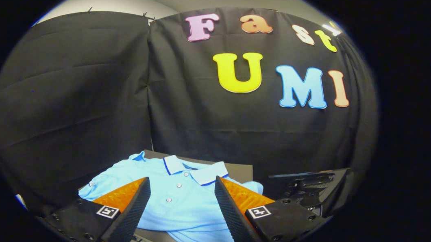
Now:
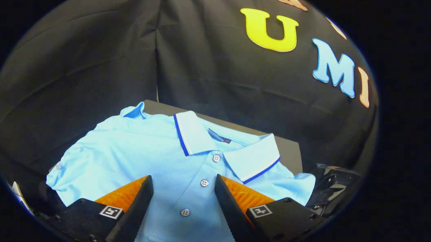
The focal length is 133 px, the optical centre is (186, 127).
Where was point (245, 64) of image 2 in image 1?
[221, 111]
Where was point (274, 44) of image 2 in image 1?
[242, 86]
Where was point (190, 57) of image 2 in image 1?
[176, 111]
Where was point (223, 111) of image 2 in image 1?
[209, 154]
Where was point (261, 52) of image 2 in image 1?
[233, 97]
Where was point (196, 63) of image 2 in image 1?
[181, 116]
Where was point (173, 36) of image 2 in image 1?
[161, 94]
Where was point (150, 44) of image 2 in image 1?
[143, 100]
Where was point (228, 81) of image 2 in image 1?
[209, 128]
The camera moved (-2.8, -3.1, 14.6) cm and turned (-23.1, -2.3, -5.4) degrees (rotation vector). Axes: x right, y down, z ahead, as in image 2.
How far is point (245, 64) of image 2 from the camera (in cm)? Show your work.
Match in image 1: (221, 111)
Lens distortion: too large to triangulate
Depth by eye: about 57.1 cm
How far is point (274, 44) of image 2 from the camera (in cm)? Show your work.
Match in image 1: (242, 86)
Lens distortion: too large to triangulate
Depth by eye: about 42.7 cm
